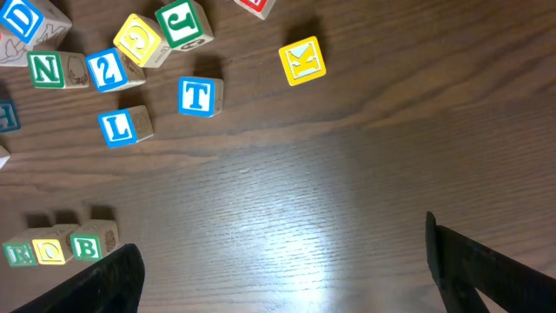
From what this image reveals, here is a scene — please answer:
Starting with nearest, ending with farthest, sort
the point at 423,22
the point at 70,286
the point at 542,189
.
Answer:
the point at 70,286, the point at 423,22, the point at 542,189

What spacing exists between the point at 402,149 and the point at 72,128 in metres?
0.325

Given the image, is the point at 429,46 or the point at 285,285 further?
the point at 285,285

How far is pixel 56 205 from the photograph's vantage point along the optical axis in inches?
12.13

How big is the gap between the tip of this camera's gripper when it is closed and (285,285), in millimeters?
245

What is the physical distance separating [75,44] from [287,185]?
0.239 metres

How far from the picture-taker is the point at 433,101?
249 mm

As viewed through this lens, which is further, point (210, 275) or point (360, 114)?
point (210, 275)

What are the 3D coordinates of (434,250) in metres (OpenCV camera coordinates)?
(0.052, 0.031, 0.090)

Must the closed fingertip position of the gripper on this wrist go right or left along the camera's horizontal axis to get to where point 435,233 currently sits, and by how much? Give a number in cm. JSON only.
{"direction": "right", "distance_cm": 5.2}

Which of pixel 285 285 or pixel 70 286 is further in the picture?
pixel 285 285

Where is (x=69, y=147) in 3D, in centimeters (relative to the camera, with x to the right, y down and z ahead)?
(-21.3, -0.8, 28.8)

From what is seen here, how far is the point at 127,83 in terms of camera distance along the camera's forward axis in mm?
236

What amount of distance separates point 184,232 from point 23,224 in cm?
18.9

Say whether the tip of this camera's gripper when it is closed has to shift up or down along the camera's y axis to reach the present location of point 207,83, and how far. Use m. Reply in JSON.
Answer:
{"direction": "up", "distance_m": 0.093}

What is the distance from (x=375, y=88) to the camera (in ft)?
0.820

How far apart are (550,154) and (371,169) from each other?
159 millimetres

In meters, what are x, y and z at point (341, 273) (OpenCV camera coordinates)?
(0.072, 0.128, 0.304)

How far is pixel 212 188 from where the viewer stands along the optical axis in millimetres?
288

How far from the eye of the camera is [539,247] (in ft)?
0.913

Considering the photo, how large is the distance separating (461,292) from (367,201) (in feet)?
0.662

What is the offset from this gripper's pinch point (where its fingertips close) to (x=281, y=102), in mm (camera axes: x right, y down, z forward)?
(6, -84, 165)

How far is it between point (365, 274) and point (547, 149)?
20.6 centimetres

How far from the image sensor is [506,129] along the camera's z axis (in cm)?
25.1

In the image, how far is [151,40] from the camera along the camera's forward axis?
223 mm

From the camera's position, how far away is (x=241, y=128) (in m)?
0.269

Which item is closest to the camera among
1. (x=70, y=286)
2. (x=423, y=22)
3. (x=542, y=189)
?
(x=70, y=286)
